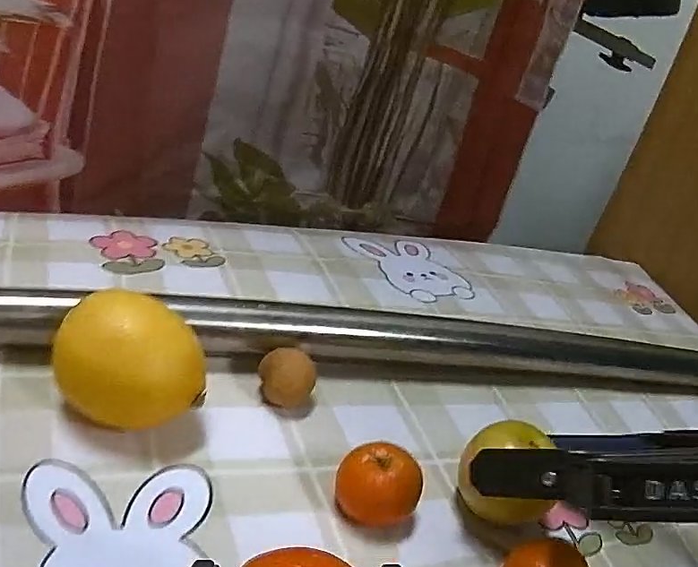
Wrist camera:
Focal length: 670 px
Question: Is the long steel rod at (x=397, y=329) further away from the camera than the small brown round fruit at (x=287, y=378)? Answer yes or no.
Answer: Yes.

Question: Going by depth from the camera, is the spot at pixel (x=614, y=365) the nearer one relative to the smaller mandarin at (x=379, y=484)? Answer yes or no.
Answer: No.

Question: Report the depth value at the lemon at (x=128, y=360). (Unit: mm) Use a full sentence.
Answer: The estimated depth of the lemon at (x=128, y=360) from the camera is 236 millimetres.

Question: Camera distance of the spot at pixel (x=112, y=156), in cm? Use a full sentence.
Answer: From the lens, the spot at pixel (x=112, y=156) is about 58.8 centimetres away.

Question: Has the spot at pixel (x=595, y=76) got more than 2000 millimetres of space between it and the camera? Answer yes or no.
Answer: No.

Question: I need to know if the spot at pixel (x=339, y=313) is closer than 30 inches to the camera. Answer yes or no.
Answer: Yes.

